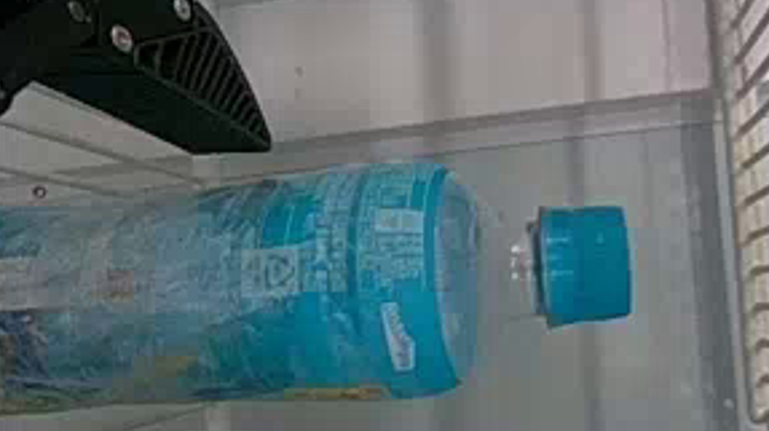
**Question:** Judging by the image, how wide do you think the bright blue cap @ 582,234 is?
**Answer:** Around 0.8 inches

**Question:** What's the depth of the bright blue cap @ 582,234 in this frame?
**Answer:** Around 5.4 inches

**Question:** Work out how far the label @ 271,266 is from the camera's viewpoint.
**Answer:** Around 5.3 inches

